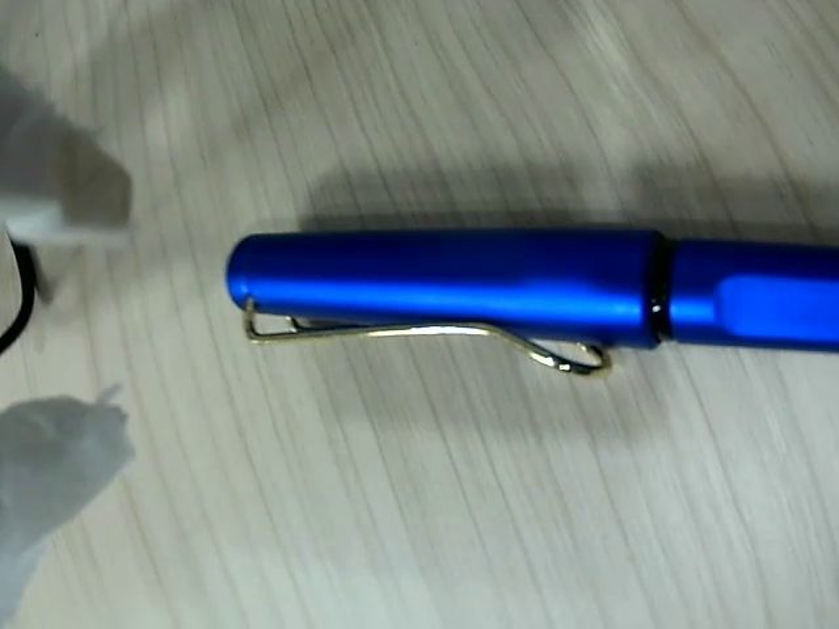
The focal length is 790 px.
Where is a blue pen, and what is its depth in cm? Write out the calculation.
Pixel: (598, 288)
Edges: (532, 229), (532, 357)
Apparent size = 357 - 229 = 128 px
Physical size ≈ 1.5 cm
Depth = focal length * physical size / apparent size = 790 * 1.5 / 128 = 9.3 cm
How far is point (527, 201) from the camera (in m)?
0.097
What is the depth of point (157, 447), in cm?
13.0
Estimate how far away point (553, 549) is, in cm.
9.5
